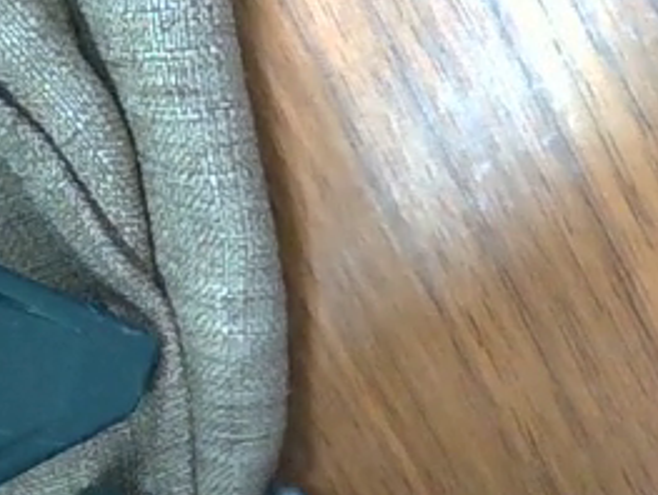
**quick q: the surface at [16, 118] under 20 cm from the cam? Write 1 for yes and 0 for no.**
1

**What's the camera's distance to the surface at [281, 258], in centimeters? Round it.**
14 cm

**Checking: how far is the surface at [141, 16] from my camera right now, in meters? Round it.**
0.12 m

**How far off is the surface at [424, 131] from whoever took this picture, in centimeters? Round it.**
12 cm

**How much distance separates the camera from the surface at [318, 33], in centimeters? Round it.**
13 cm

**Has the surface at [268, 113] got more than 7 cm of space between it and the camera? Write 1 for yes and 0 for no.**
1

